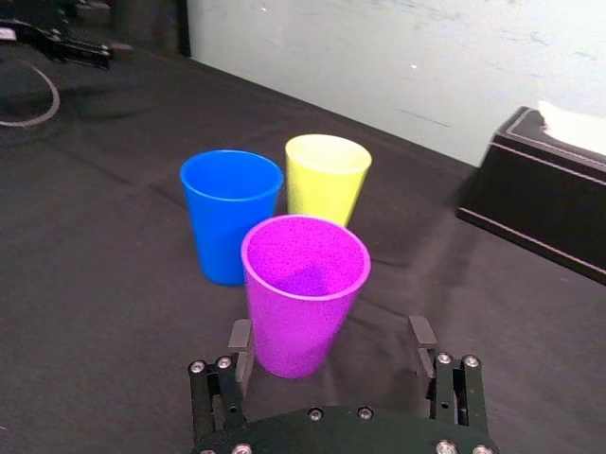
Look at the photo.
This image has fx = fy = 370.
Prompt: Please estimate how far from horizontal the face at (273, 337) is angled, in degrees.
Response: 83 deg.

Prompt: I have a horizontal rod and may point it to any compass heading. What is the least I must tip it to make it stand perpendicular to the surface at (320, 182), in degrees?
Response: 5 deg.

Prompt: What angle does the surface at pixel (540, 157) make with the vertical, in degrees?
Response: 3 deg.

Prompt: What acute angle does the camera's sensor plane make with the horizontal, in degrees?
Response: 53 deg.

